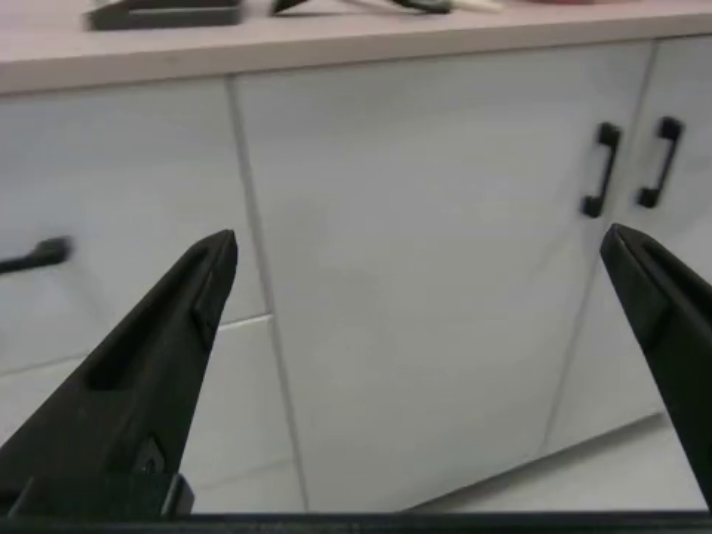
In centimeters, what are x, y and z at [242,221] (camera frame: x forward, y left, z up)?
(41.0, 9.2, 3.8)

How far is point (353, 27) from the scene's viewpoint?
37.6 centimetres

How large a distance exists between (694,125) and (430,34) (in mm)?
357

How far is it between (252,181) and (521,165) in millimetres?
258

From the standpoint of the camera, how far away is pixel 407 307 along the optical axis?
1.690ft

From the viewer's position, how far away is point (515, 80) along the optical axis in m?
0.417

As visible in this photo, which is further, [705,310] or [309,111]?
[309,111]

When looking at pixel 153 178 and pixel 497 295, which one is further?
pixel 497 295

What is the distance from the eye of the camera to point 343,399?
0.554m

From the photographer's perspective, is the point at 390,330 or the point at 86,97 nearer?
the point at 86,97

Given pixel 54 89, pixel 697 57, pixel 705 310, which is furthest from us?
pixel 697 57

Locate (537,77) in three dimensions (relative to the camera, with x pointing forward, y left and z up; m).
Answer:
(0.422, -0.163, 0.169)

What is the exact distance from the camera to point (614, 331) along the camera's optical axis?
67.0 centimetres

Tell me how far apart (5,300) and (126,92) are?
194 mm

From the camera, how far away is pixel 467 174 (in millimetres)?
454

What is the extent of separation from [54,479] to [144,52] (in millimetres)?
315

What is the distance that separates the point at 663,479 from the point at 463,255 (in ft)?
2.274

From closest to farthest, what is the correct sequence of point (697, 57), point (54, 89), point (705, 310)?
point (705, 310), point (54, 89), point (697, 57)

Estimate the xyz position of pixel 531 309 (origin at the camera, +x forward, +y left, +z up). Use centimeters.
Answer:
(58.4, -21.8, -5.2)

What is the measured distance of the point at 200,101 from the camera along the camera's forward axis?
0.351 m

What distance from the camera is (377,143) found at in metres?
0.409

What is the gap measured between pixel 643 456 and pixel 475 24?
0.871m

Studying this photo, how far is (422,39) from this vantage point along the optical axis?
1.200ft
